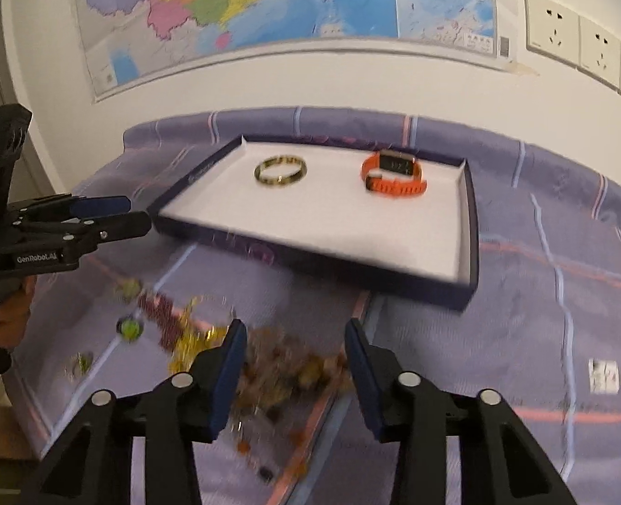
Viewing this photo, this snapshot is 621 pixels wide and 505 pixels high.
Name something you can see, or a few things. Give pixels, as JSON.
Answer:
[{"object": "orange watch", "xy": [393, 173]}, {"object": "yellow-black bangle", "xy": [281, 172]}, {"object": "dark red bead strand", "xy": [159, 313]}]

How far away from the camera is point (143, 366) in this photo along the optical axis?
162 millimetres

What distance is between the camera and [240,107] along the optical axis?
17.38 inches

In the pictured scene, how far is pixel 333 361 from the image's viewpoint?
0.474 ft

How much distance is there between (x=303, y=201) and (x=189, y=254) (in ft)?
0.405

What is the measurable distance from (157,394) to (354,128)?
1.289 ft

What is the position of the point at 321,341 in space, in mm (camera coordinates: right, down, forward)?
(8, 56, 172)

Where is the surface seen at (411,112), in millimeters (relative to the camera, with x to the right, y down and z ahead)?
(146, -198, 346)

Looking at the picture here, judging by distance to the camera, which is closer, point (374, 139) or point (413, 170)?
point (413, 170)

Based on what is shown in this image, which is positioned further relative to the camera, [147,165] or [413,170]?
[147,165]

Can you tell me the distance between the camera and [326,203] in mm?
275

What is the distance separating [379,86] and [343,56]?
0.068 m

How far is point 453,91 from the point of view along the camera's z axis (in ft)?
0.983

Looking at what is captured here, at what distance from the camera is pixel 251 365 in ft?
0.480

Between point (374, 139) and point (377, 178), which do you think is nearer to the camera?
point (377, 178)

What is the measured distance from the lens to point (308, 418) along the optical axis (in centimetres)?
13.7

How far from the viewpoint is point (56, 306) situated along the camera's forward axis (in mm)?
202

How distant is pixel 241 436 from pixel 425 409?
115mm
